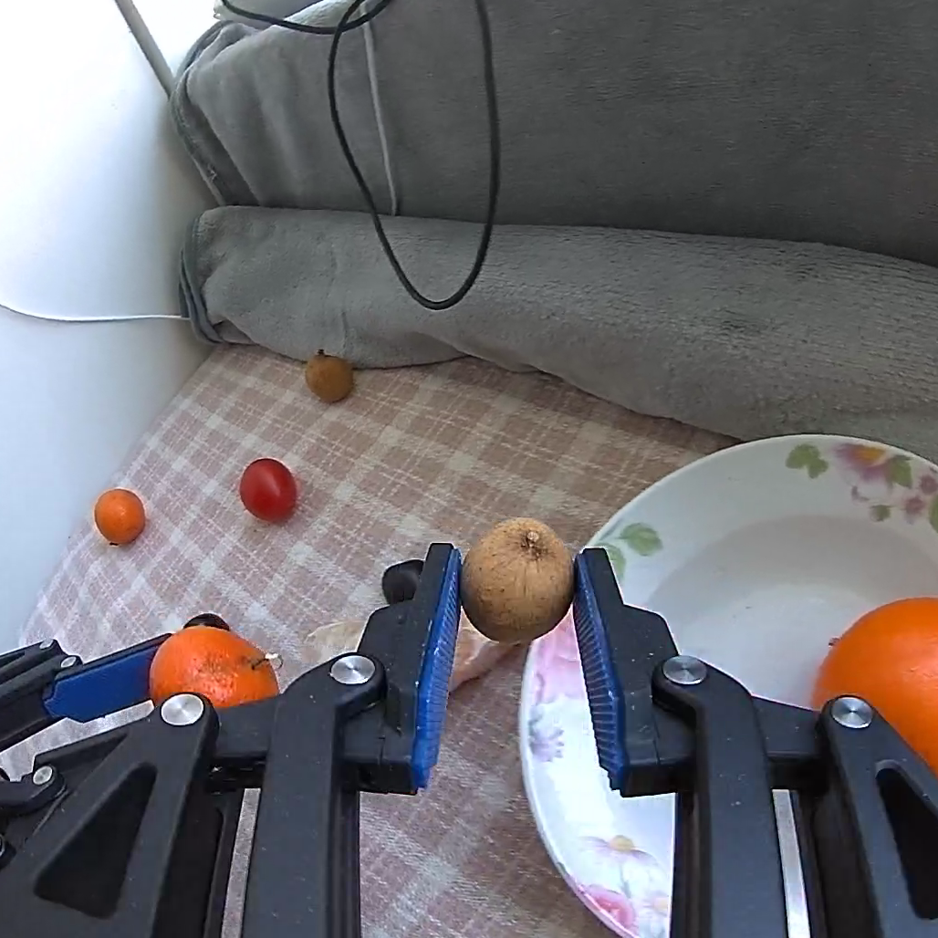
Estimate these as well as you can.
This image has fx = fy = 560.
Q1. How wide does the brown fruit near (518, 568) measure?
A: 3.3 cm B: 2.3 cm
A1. B

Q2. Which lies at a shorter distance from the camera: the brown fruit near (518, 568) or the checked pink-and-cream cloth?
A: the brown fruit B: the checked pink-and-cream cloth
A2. A

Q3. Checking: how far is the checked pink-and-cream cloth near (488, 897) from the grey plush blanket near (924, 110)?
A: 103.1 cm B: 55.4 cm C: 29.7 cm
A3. C

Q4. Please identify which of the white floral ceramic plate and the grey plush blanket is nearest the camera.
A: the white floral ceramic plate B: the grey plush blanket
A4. B

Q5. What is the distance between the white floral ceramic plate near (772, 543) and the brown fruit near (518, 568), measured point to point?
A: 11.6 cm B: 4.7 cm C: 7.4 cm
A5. A

